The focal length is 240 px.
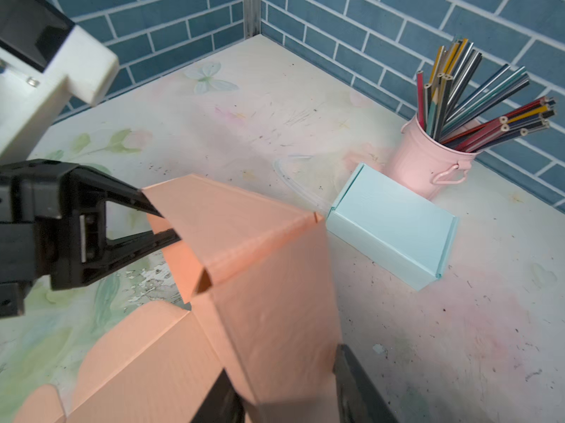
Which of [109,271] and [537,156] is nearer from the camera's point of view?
[109,271]

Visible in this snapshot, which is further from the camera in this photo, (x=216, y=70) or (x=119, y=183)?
(x=216, y=70)

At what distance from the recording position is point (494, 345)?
284mm

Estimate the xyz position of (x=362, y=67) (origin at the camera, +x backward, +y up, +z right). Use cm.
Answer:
(-54.9, 30.4, 18.3)

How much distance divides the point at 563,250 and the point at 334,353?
51.7 cm

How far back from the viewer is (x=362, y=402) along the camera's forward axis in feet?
0.203

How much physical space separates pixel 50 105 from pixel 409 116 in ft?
1.943

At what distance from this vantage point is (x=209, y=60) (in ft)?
1.798

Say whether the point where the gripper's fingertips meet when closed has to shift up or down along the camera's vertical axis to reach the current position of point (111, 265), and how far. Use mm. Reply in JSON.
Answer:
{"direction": "up", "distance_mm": 20}

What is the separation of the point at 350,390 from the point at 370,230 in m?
0.255

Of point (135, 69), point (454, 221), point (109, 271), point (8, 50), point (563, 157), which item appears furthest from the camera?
point (135, 69)

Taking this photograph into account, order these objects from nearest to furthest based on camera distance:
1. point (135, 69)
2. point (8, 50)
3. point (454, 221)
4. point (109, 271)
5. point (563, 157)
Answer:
1. point (8, 50)
2. point (109, 271)
3. point (454, 221)
4. point (563, 157)
5. point (135, 69)

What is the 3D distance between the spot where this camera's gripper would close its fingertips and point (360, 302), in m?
0.234

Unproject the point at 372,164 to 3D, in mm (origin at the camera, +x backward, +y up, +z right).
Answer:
(-427, 77, 161)

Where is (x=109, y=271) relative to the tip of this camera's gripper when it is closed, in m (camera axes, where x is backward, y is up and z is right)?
(-0.067, 0.016, -0.115)

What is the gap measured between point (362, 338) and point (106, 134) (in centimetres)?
48.0

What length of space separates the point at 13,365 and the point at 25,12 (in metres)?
0.293

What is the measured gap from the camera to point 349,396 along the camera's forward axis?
69 millimetres

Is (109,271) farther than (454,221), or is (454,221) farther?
(454,221)

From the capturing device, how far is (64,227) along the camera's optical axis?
5.42 inches

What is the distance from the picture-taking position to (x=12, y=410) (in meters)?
0.218

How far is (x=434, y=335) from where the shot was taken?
0.284m

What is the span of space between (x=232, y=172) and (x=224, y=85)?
222 millimetres

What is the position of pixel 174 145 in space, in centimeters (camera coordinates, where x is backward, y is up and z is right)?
(-40.5, 10.2, -17.9)

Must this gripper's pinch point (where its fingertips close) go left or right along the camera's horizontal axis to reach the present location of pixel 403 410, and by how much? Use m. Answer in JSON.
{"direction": "right", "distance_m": 0.126}

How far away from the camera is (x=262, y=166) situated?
0.401 m

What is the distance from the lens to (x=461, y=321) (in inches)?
11.68
